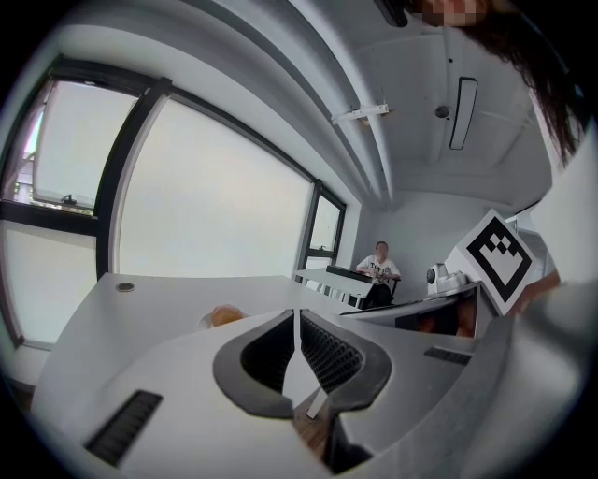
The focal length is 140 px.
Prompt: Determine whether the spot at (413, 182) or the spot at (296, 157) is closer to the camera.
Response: Looks like the spot at (296, 157).

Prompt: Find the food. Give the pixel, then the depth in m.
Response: (224, 316), 0.26 m

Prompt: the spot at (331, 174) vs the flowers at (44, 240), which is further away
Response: This photo doesn't show any flowers.

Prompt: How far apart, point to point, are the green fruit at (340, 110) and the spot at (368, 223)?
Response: This photo doesn't show any green fruit.

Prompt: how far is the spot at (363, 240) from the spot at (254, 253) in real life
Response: That's roughly 2.01 m.

